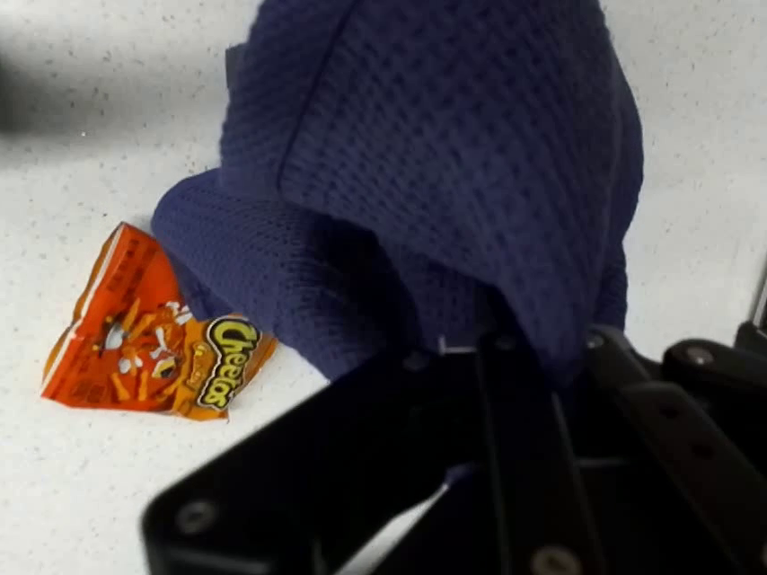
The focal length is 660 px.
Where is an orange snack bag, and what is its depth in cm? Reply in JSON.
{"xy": [140, 358], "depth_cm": 36.0}
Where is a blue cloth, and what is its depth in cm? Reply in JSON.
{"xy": [468, 92], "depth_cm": 11.4}
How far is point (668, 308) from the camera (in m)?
0.528
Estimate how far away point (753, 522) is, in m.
0.075
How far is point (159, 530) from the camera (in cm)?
8.3
